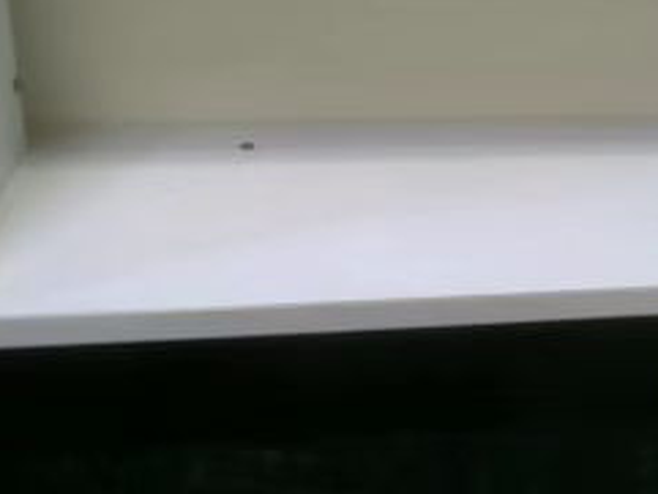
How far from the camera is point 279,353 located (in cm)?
44.6

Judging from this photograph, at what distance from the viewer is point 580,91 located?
19.97 inches

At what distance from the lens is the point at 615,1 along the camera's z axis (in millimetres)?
482

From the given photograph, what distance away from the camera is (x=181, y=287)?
0.325 m

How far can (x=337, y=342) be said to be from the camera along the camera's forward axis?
17.92 inches

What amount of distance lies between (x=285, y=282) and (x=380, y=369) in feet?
0.396

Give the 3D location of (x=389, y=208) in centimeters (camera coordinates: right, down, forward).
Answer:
(2.7, -1.7, 39.2)

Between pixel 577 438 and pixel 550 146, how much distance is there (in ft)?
0.530

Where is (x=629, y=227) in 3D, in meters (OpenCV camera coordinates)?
(0.129, -0.008, 0.376)

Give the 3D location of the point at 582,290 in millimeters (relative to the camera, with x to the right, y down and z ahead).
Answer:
(94, 16, 325)

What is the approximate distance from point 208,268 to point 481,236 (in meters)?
0.113

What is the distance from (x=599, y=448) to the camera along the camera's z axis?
37.9cm

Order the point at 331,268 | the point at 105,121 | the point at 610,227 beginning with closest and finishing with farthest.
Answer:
the point at 331,268 < the point at 610,227 < the point at 105,121

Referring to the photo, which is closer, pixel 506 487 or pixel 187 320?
pixel 187 320

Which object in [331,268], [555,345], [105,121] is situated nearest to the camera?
[331,268]

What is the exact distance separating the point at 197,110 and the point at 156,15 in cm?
5.5

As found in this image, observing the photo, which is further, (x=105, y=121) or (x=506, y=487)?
(x=105, y=121)

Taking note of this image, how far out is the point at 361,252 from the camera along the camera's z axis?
0.352 m

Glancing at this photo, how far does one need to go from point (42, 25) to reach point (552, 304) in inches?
11.64

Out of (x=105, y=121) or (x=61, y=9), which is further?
(x=105, y=121)

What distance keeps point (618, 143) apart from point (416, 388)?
0.178 metres

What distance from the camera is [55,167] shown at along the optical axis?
431 millimetres

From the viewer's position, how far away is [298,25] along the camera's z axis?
473mm
